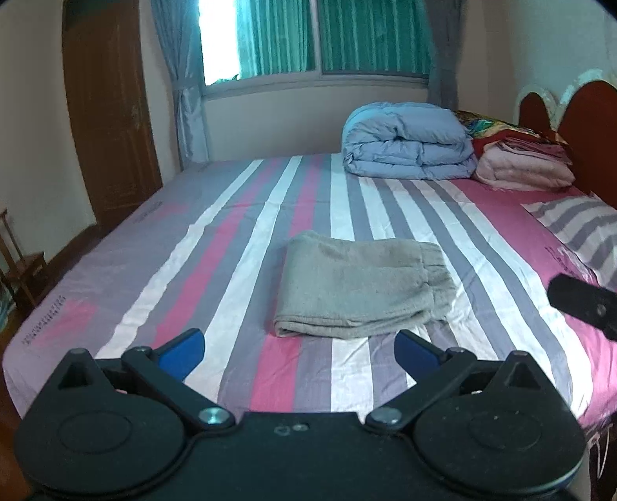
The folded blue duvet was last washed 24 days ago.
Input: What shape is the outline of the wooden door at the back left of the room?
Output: Rectangular
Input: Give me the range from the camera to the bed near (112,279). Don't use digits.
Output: Two feet.
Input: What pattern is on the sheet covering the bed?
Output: It has stripes in grey, white and pink.
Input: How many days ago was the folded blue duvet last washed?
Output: 24 days ago
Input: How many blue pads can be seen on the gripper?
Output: Two blue pads
